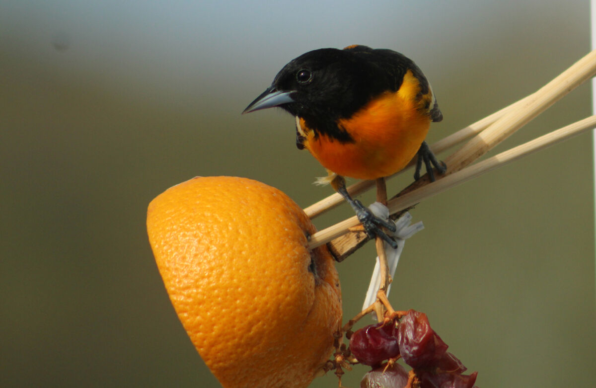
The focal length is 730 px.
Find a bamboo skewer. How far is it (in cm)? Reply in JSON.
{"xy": [434, 148], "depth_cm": 29.4}
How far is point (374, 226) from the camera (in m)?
0.250
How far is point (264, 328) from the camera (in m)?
0.220
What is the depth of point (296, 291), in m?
0.225
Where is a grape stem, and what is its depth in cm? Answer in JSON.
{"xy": [382, 260], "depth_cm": 23.5}
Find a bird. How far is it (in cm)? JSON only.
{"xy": [357, 116], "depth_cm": 27.6}
